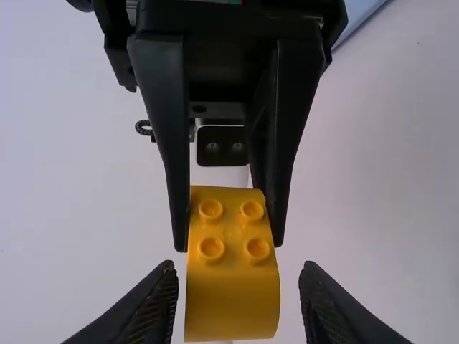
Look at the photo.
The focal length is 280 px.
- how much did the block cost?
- can't tell the price from a photo.
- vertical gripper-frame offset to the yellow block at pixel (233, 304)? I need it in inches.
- Down: 0.2 inches.
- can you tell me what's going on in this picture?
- a black robot gripper is by a toy-style building block, with a pale, plain surface behind it and two dark finger tips poking in at the bottom.
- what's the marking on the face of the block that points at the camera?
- four round raised studs
